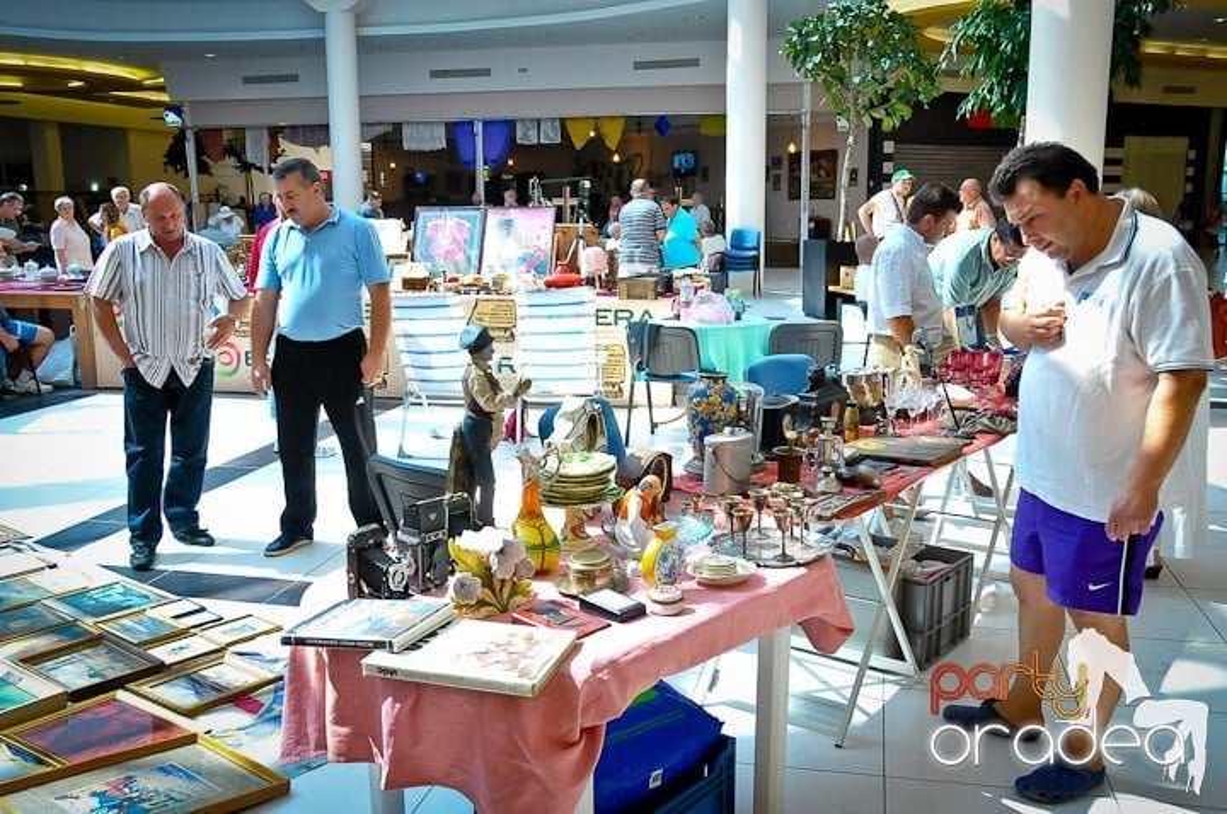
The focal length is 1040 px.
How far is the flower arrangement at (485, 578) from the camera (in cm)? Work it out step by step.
Opposite edges: (490, 527), (490, 617)
True size: about 17.6 cm
Size in the image = 617 - 527 = 90 px
Distance = focal length * true size / size in the image = 1040 * 17.6 / 90 = 203.4 cm
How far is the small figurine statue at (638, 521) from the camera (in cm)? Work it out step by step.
Opposite edges: (644, 476), (635, 558)
True size: about 18.6 cm
Size in the image = sqrt((644 - 635)^2 + (558 - 476)^2) = 82 px
Distance = focal length * true size / size in the image = 1040 * 18.6 / 82 = 235.9 cm
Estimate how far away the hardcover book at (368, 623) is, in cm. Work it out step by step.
Opposite edges: (288, 628), (450, 622)
True size: about 30.1 cm
Size in the image = sqrt((450 - 288)^2 + (628 - 622)^2) = 162 px
Distance = focal length * true size / size in the image = 1040 * 30.1 / 162 = 193.2 cm
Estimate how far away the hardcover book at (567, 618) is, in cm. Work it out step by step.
Opposite edges: (525, 607), (605, 628)
True size: about 16.0 cm
Size in the image = sqrt((605 - 525)^2 + (628 - 607)^2) = 83 px
Distance = focal length * true size / size in the image = 1040 * 16.0 / 83 = 200.5 cm
